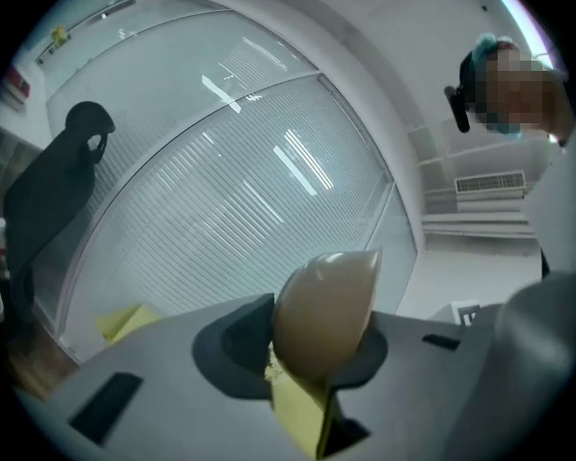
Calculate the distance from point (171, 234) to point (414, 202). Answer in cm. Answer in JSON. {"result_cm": 195.2}
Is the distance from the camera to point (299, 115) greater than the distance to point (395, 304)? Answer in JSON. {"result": false}
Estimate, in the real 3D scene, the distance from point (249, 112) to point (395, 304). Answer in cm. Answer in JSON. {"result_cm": 186.4}
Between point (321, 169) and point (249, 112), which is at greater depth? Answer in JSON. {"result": "point (321, 169)"}
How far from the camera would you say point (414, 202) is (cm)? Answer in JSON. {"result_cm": 120.0}
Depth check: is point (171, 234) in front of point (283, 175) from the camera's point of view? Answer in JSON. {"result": true}
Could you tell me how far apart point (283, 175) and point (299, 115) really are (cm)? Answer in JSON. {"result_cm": 37.7}
